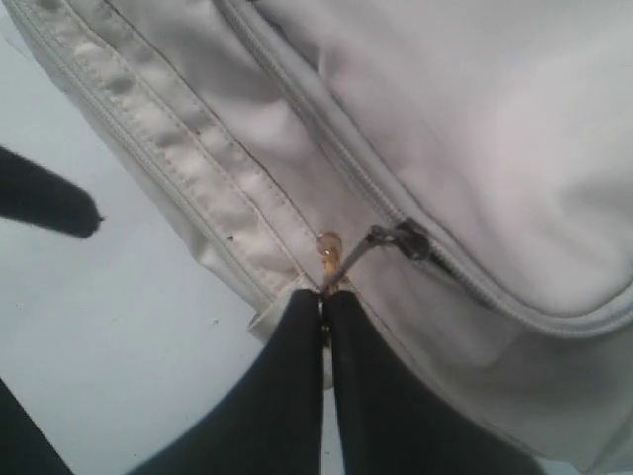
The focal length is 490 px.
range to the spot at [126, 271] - 329 mm
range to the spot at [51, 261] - 335 mm
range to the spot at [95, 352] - 331 mm
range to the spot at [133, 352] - 328 mm
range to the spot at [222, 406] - 72 mm
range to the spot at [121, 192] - 328 mm
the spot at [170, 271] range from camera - 326 mm
